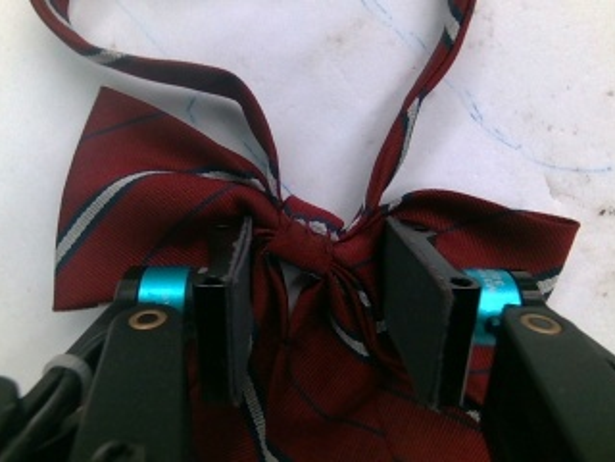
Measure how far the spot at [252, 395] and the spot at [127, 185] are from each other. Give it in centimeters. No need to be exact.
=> approx. 5 centimeters
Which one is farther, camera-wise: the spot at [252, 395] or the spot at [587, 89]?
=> the spot at [587, 89]
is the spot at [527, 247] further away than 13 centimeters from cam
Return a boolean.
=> false
